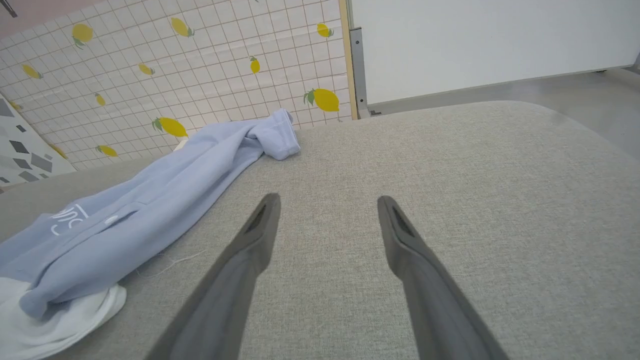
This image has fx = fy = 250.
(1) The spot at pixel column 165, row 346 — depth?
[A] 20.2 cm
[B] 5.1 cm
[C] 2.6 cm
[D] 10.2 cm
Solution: [B] 5.1 cm
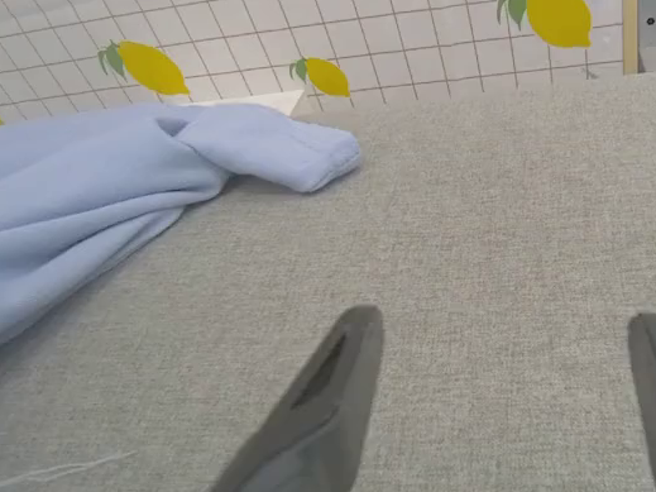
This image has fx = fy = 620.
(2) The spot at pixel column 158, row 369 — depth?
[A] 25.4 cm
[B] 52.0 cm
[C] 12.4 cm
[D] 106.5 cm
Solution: [A] 25.4 cm
